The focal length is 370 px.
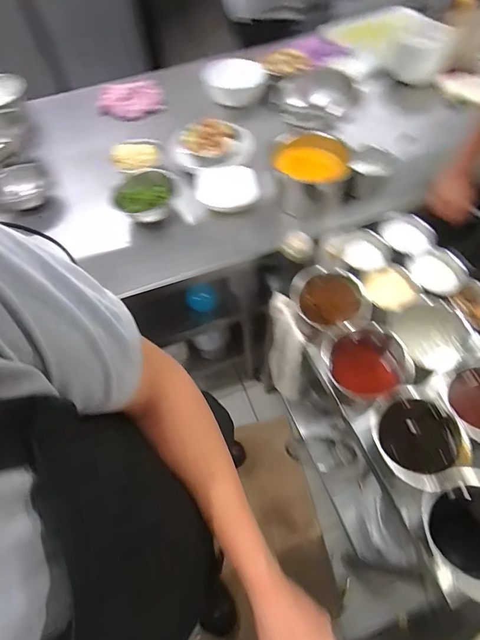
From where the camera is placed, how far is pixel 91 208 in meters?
0.987

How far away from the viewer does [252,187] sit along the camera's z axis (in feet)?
3.446

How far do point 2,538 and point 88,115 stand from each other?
56.52 inches

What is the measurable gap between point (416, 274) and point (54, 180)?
3.309 ft

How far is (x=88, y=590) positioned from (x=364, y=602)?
3.943 ft

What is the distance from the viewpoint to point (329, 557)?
127.2cm

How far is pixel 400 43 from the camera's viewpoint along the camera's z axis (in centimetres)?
113.3

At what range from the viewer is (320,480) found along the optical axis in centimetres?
133.1

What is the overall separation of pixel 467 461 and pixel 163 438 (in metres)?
0.526

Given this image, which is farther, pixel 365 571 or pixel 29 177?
pixel 365 571

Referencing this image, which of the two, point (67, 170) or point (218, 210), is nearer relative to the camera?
point (218, 210)

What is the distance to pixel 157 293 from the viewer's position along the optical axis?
877 millimetres

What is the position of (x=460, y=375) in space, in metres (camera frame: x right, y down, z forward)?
(0.432, 0.109, 0.718)

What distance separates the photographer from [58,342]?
0.670 ft

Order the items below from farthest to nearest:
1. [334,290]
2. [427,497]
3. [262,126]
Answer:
[262,126] → [334,290] → [427,497]

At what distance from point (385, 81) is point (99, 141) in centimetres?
99.7

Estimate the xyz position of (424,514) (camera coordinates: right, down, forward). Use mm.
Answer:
(301, 318, 600)

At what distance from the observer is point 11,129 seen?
1.085m

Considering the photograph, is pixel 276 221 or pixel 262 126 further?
pixel 262 126

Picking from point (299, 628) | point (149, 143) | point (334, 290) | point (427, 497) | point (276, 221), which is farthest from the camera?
point (149, 143)

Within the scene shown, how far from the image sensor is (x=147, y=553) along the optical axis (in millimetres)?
354

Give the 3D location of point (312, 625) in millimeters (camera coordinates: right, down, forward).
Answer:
(75, 316, 379)

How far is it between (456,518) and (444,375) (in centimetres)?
26.2
